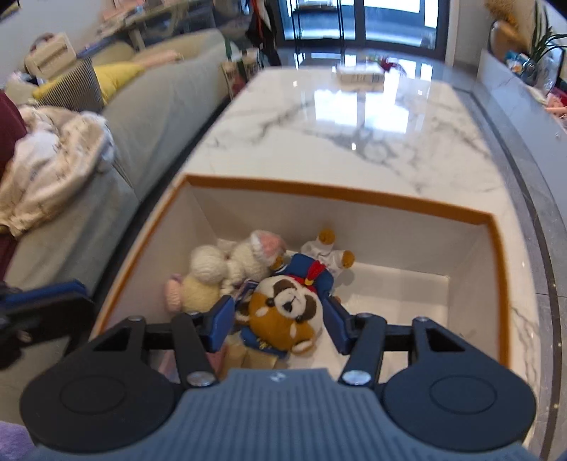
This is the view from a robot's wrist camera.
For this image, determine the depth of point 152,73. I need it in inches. The camera is separated from point 152,73 by 38.1 inches.
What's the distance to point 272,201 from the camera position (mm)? The depth of point 272,201 is 249 millimetres.
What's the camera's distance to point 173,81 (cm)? Point 173,81 appears at a camera distance of 90.9 centimetres.
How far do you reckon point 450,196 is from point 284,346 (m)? The real-world distance between point 450,196 and point 284,346 is approximately 0.321 metres.
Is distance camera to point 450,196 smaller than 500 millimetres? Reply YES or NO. YES.
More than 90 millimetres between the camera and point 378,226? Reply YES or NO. YES.
